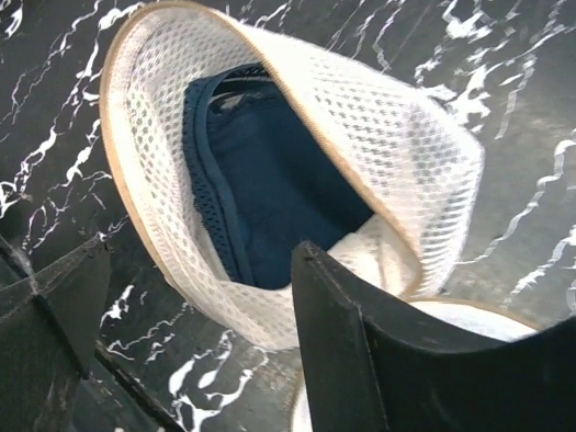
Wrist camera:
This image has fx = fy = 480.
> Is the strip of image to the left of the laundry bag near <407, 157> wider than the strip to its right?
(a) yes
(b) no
(a)
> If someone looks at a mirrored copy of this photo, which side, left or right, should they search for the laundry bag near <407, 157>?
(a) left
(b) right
(a)
